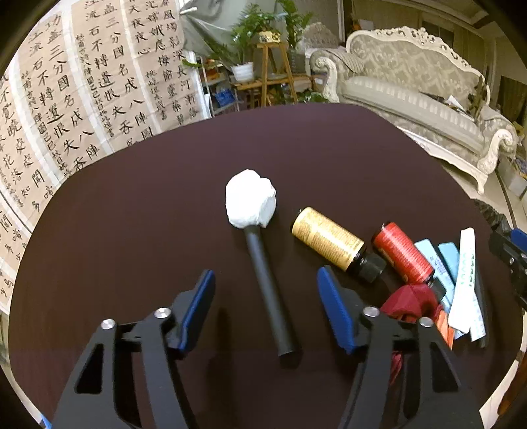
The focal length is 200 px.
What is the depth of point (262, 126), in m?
0.29
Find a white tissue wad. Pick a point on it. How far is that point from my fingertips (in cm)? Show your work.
Where the fingertips would meet: at (265, 275), depth ≈ 13.1 cm
White tissue wad: at (249, 194), depth ≈ 14.4 cm
Forward = object depth − fingertip depth = 14.4 − 13.1 = 1.3 cm
Right of the fingertips ≈ -1.1 cm
Down from the fingertips ≈ -5.5 cm
Distance = √(forward² + right² + down²) = √(1.3² + (-1.1)² + (-5.5)²) = 5.8 cm
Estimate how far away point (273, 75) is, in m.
1.15
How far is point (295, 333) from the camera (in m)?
0.11
